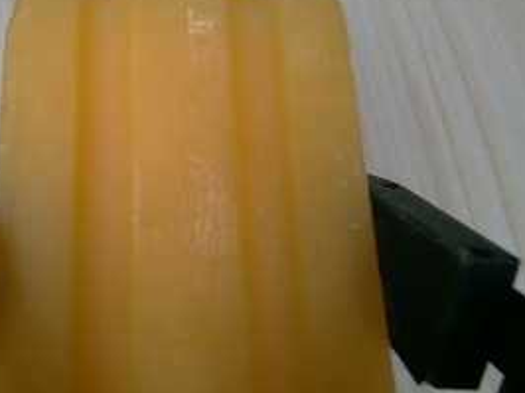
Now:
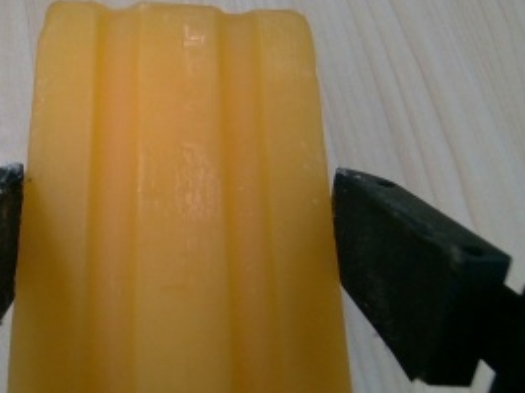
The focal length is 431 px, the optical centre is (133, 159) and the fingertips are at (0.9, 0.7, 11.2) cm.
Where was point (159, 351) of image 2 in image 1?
out of view
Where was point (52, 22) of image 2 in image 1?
[23, 7]
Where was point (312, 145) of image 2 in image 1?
[349, 155]
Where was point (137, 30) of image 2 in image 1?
[129, 15]
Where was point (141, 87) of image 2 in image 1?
[130, 86]
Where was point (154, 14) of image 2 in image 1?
out of view
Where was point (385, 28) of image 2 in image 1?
[417, 11]
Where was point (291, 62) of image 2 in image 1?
[320, 50]
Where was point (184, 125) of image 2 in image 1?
[189, 134]
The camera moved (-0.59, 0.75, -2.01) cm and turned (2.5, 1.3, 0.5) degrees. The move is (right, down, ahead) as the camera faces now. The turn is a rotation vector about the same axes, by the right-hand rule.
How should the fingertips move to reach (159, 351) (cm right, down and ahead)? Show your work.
Same point in image 1: out of view, so can't triangulate
Depth ≈ 10.2 cm
Right of the camera = (x − centre x) × depth / focal length = (159 − 133) × 10.2 / 431 = 0.6 cm
Down from the camera = (y − centre y) × depth / focal length = (351 − 159) × 10.2 / 431 = 4.5 cm
Offset = (right, down, depth) − fingertips = (0.6, 4.5, 10.2) − (0.9, 0.7, 11.2) = (-0.3, 3.8, -1.0) cm
Would the fingertips close on that exact spot? no
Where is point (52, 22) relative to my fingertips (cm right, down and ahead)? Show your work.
Same point in image 1: (23, 7)
Lens distortion: small
Without the rotation = (23, 7) rotated by (-2.5, -1.3, -0.5) degrees = (13, 28)
Parallax in x = 13 − 52 = -39 px
Pixels from centre = 13 − 133 = -120 px
Depth = (focal length × move right − pixels from centre × move ahead) / parallax = (431 × (-0.59) − (-120) × (-2.01)) / (-39) = (-254.29 − 241.2) / (-39) = -495.49 / (-39) = 12.7 cm
Right of the camera = (x − centre x) × depth / focal length = (52 − 133) × 12.7 / 431 = -2.4 cm
Down from the camera = (y − centre y) × depth / focal length = (22 − 159) × 12.7 / 431 = -4.0 cm
Offset = (right, down, depth) − fingertips = (-2.4, -4.0, 12.7) − (0.9, 0.7, 11.2) = (-3.3, -4.7, 1.5) cm
Would the fingertips close on that exact spot? no
